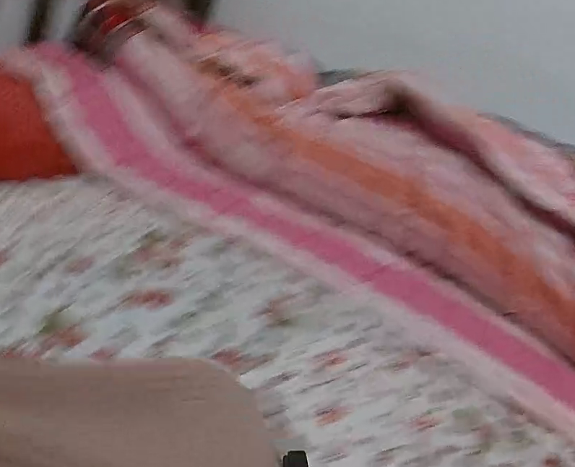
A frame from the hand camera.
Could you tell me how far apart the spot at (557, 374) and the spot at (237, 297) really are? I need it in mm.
Around 313 millimetres.
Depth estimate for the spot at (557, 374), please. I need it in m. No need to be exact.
0.36 metres or so.
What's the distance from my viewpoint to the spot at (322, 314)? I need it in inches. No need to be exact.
Roughly 13 inches.
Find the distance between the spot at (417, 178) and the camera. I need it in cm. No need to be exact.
44 centimetres from the camera.
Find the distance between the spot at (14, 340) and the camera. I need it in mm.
Depth: 202 millimetres.
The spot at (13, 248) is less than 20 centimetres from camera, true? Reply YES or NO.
NO.
